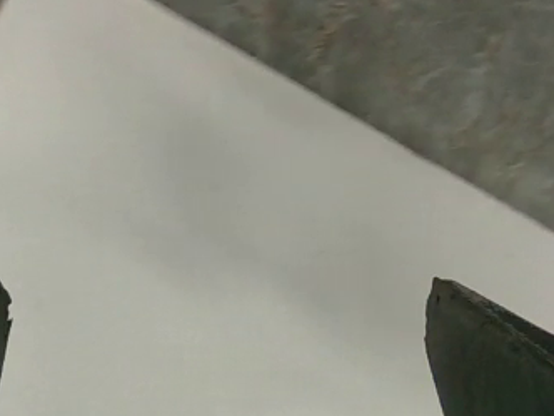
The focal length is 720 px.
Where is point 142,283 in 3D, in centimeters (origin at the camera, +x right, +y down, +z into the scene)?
(-4.4, 2.4, 23.0)

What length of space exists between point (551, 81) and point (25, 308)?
179mm

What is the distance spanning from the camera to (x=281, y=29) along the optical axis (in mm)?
227

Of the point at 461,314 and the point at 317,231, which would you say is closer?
the point at 461,314

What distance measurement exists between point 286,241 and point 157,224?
0.137 feet

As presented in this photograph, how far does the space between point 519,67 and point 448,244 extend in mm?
56

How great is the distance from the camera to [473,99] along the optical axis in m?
0.22

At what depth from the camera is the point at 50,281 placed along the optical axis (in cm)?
23.3

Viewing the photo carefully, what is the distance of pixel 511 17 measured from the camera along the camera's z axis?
0.22 m

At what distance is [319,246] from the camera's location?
0.22 m

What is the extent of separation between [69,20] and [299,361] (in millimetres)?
134

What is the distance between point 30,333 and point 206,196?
7.5cm

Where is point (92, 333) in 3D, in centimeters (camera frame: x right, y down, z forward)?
(-6.0, 4.1, 23.1)

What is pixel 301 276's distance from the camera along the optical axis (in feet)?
0.74

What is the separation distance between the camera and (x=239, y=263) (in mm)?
227

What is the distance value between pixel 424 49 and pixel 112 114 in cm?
10.0

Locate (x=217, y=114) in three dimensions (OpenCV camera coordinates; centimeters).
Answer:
(-1.9, -3.0, 22.9)

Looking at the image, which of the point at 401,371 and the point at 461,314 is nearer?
the point at 461,314

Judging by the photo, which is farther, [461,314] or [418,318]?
[418,318]

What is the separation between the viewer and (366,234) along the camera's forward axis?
0.22 meters

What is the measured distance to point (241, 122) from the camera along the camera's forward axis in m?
0.23
